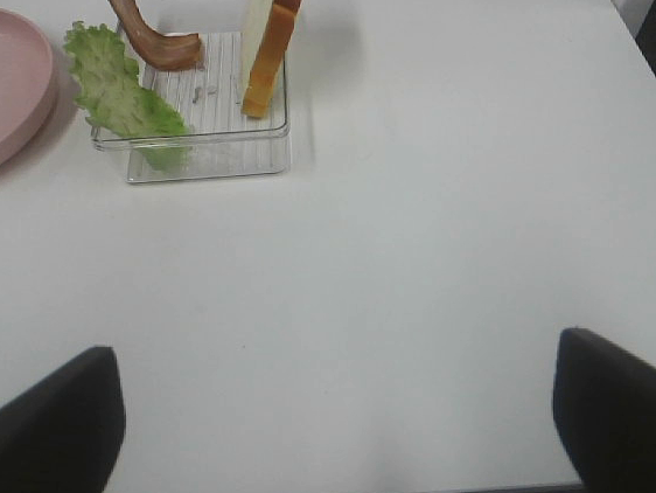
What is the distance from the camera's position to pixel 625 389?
9.6cm

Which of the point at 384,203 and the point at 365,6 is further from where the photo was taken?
the point at 365,6

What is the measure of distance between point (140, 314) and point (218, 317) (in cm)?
4.9

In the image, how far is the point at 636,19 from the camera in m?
0.524

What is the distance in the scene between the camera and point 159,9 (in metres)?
0.535

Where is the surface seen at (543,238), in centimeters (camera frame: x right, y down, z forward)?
(14.1, -0.5, 38.3)

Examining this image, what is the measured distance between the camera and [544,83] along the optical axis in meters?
0.464

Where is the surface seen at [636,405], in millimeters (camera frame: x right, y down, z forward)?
(48, 25, 93)

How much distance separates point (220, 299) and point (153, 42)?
0.240 m

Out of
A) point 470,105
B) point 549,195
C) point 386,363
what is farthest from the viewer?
point 470,105

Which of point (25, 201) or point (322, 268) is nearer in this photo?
point (322, 268)

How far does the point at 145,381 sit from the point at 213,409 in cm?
4.4

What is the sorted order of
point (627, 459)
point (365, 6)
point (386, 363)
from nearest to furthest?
point (627, 459) < point (386, 363) < point (365, 6)

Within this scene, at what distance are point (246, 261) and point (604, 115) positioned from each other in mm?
291

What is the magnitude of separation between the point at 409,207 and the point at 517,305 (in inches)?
3.81

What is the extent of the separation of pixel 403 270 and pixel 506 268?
65 millimetres

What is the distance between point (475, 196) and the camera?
40.4 centimetres

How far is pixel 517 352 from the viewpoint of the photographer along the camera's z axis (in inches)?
13.44

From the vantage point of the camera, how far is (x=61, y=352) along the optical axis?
0.351 meters

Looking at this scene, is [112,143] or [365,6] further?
[365,6]

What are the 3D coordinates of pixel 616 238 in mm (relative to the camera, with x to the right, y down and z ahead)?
(188, -5, 382)

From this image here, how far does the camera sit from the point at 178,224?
1.313ft

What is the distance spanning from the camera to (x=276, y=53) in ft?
1.324
